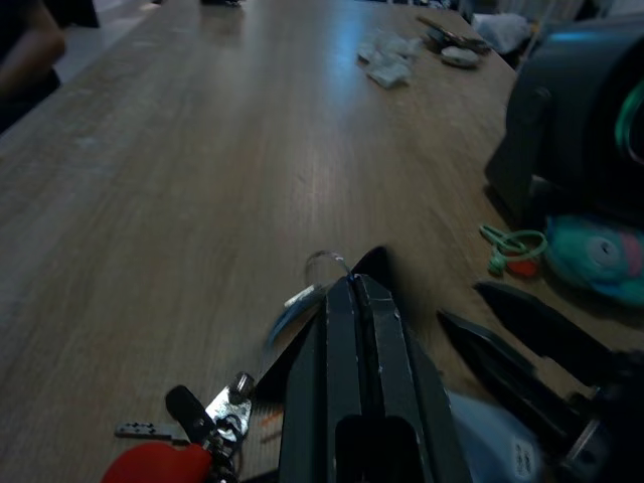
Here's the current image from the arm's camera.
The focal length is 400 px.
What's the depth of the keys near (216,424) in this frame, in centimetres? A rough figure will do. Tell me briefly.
The range from the camera to the keys near (216,424) is 20 centimetres.
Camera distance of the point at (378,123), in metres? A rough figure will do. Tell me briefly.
Relative to the camera, the point at (378,123) sits at a depth of 0.47 metres.
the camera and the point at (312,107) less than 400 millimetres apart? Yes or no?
no
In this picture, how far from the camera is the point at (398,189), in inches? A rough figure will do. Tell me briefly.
The point at (398,189) is at a depth of 15 inches.
